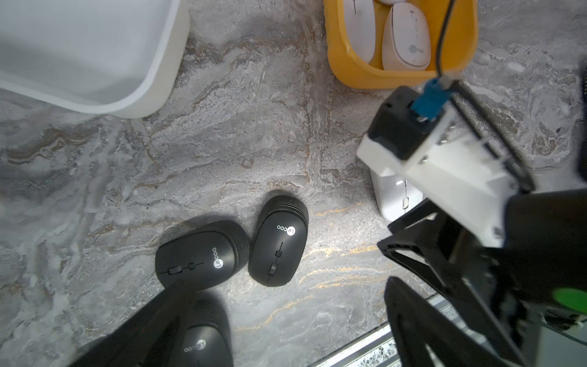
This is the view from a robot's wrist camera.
**Question:** Check the distance from my fingertips to the yellow storage box at pixel (359,74). [centimeters] A rough figure will do.
**Answer:** About 21 cm.

**Question:** Distance from the end of the fingers to the black mouse at pixel (282,226), please. [centimeters] A rough figure will do.
**Answer:** About 12 cm.

**Question:** Forward distance along the tool axis, fingertips to the white mouse at pixel (357,36), in centimeters? A rough figure will do.
**Answer:** About 23 cm.

**Question:** Figure out whether the white mouse at pixel (357,36) lies left or right of the hand.
**Answer:** Right.

